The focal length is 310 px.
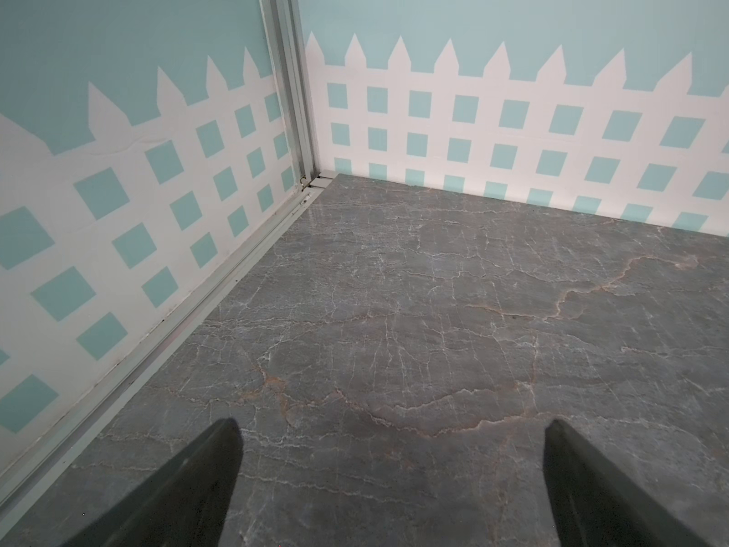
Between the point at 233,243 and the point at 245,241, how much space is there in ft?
0.068

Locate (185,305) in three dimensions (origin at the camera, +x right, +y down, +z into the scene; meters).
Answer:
(-0.194, 0.032, 0.352)

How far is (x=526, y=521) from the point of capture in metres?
0.161

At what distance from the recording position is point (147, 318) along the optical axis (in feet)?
1.069

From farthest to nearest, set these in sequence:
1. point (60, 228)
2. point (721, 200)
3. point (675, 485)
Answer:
1. point (721, 200)
2. point (60, 228)
3. point (675, 485)

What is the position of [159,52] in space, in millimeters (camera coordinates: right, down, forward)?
(-180, -183, 280)

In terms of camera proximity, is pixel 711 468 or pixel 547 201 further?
pixel 547 201

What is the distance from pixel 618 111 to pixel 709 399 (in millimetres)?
289

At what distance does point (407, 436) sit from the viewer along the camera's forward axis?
0.196 metres

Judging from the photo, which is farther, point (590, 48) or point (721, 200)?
point (721, 200)

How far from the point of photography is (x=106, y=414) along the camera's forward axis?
0.727 feet

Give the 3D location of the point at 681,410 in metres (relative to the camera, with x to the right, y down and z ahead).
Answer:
(0.216, 0.087, 0.193)

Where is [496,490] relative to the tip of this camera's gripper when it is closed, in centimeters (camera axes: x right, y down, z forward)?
(6.9, 6.8, 7.7)

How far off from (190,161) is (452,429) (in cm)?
34.1

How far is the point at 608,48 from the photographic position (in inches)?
11.64

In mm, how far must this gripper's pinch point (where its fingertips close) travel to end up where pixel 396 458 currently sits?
110

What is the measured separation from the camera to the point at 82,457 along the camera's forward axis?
0.204 m

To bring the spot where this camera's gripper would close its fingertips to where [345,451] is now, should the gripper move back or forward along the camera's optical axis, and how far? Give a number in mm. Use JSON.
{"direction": "forward", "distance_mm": 98}

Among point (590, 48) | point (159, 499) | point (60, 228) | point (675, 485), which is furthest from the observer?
point (590, 48)

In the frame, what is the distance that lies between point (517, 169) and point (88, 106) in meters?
0.444

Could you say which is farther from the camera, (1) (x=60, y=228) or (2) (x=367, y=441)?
(1) (x=60, y=228)

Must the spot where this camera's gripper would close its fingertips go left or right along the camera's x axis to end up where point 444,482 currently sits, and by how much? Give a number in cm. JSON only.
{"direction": "right", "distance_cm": 4.0}

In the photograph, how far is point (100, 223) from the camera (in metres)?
0.268

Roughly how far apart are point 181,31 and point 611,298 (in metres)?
0.460

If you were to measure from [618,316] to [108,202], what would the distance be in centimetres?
44.2

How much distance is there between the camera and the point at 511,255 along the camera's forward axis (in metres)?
0.311

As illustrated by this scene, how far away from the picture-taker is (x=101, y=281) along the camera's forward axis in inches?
10.98
